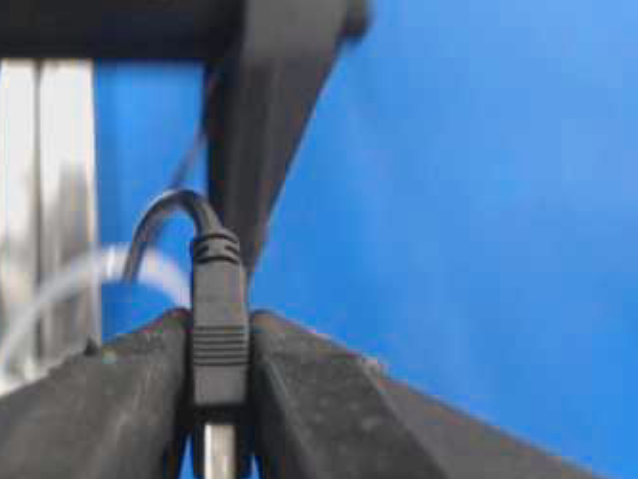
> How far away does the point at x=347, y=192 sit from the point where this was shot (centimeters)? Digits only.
42.4
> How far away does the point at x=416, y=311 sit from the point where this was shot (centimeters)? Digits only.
39.7
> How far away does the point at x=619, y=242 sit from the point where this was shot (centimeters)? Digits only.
43.5
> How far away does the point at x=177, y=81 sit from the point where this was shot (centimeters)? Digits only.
43.8
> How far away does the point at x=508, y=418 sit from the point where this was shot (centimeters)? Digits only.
37.8
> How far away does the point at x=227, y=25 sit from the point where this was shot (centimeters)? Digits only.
25.5
